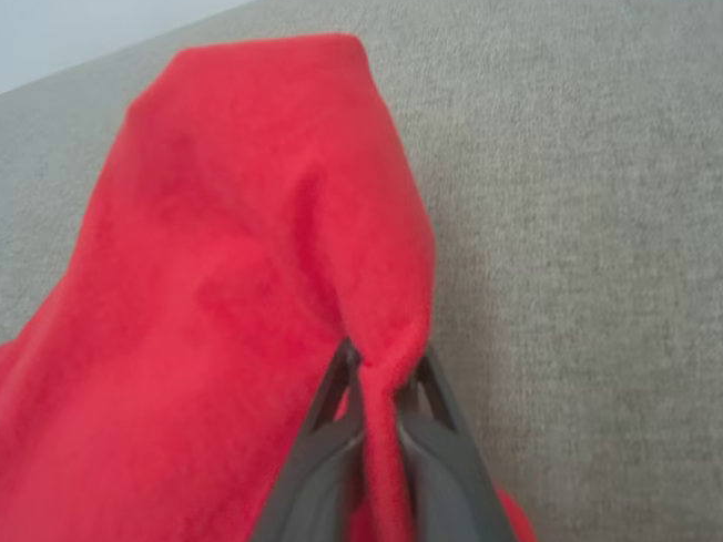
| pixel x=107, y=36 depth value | 568 millimetres |
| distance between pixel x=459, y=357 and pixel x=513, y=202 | 48 millimetres |
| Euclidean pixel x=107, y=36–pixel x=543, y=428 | 603 millimetres |
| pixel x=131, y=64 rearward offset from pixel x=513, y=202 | 189 millimetres |
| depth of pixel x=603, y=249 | 130 millimetres |
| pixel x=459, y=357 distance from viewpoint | 132 millimetres |
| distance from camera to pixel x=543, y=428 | 115 millimetres |
